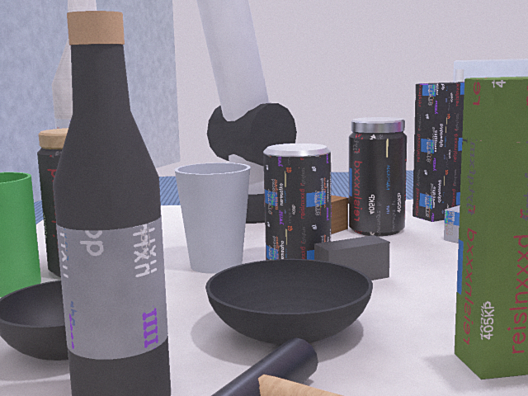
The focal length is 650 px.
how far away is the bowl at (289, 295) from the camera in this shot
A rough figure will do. 54 centimeters
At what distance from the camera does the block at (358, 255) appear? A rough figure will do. 60 centimeters
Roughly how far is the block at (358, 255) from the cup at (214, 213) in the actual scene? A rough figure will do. 14 centimeters
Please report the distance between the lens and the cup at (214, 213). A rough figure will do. 62 centimeters
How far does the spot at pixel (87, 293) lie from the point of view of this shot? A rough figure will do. 36 centimeters
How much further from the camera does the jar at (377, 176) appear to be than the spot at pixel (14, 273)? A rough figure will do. 16 centimeters
